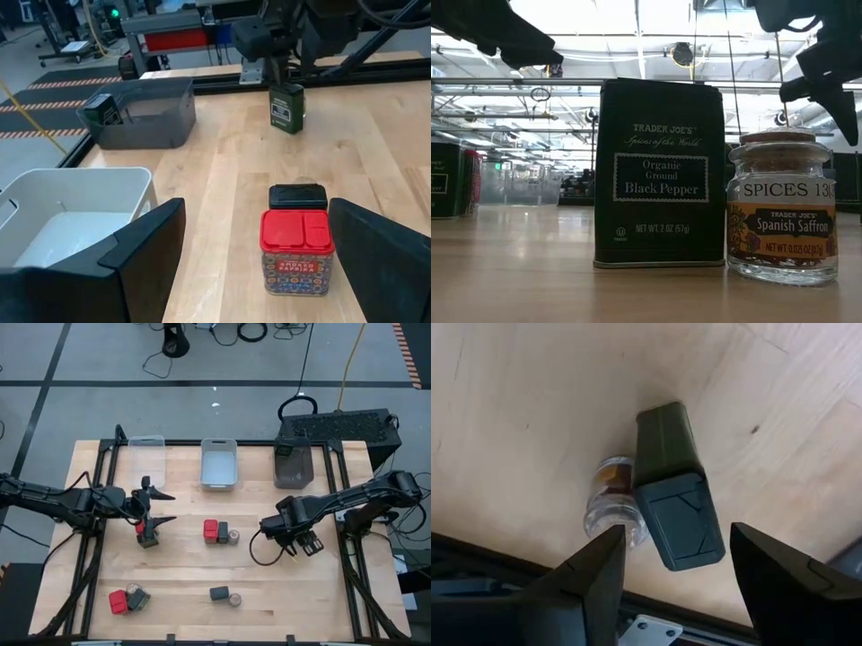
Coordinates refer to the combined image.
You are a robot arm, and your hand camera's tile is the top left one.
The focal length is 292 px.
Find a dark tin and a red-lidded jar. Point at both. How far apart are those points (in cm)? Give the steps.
Dark tin: pixel (296, 195), depth ≈ 29.2 cm
Red-lidded jar: pixel (296, 251), depth ≈ 24.7 cm
Offset across the image ≈ 4.5 cm
Depth offset = 29.2 - 24.7 = 4.5 cm
Distance = √(offset across the image² + depth offset²) = √(4.5² + 4.5²) = 6.4 cm
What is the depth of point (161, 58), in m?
2.868
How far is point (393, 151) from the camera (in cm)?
44.7
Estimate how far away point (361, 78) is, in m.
0.632
